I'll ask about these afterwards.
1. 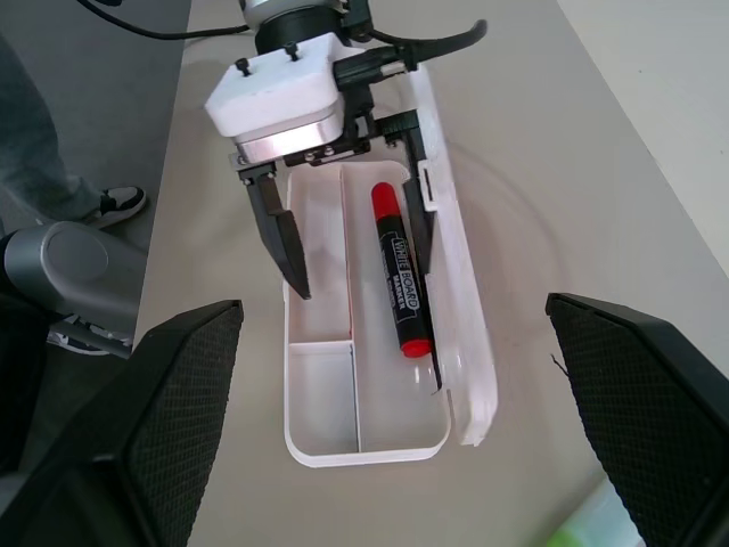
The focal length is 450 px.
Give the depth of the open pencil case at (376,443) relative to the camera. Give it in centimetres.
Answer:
23.7 centimeters
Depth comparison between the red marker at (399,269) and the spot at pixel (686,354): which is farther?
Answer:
The red marker at (399,269)
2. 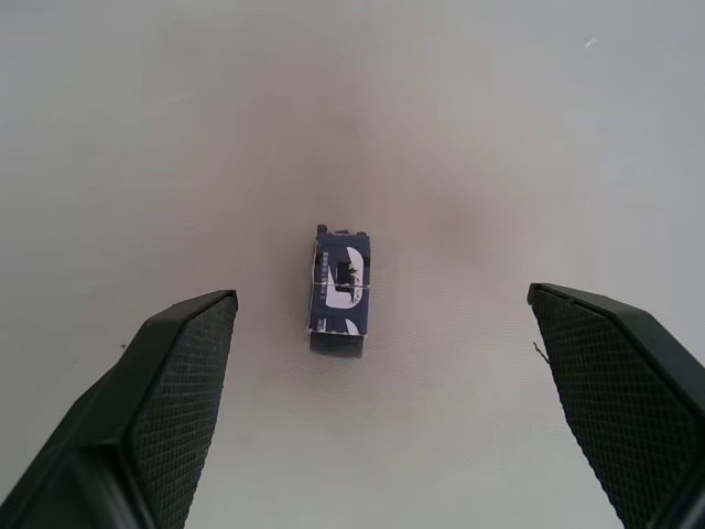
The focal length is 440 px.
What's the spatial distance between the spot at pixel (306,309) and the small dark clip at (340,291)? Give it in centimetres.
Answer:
1.3 centimeters
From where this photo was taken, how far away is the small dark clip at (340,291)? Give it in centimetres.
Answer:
11.6 centimeters
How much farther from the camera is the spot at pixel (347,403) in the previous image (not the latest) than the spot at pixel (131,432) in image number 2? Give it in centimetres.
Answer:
19.2 centimeters
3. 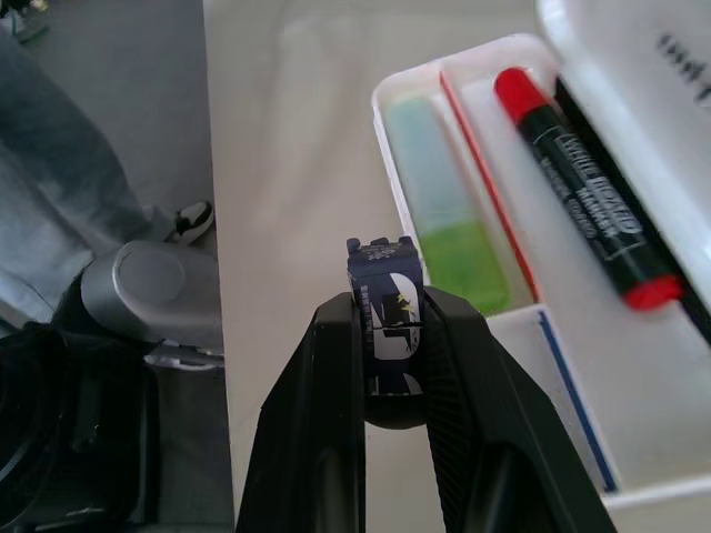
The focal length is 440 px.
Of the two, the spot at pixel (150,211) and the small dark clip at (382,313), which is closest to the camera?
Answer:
The small dark clip at (382,313)
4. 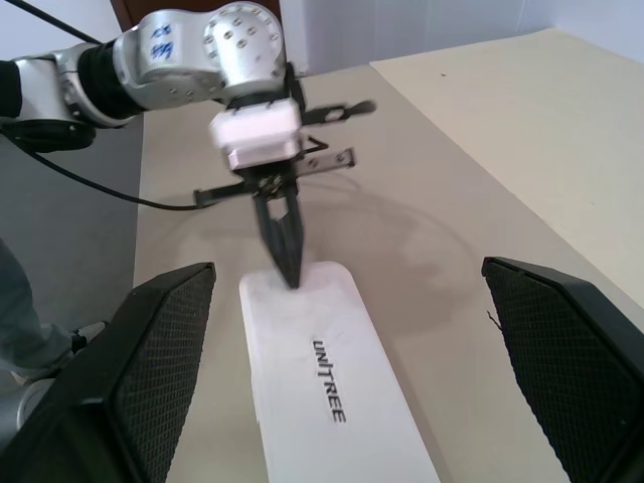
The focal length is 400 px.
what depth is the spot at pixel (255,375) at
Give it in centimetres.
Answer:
28.1 centimeters
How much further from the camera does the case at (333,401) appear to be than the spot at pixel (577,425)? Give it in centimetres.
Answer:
19.5 centimeters
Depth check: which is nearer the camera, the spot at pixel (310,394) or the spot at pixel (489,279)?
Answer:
The spot at pixel (489,279)
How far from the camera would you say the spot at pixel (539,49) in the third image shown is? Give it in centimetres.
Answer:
22.2 centimeters
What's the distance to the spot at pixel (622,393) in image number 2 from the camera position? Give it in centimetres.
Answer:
7.0 centimeters
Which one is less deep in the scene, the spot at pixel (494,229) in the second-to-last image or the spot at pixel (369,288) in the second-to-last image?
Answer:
The spot at pixel (369,288) in the second-to-last image
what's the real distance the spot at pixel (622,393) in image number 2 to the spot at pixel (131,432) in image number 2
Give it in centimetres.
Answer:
7.4 centimeters
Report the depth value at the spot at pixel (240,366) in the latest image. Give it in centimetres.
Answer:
28.7 centimeters
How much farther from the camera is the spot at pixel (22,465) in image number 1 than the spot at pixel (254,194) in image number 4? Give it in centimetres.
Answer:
8.9 centimeters
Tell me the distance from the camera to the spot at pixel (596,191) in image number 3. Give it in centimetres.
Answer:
16.7 centimeters
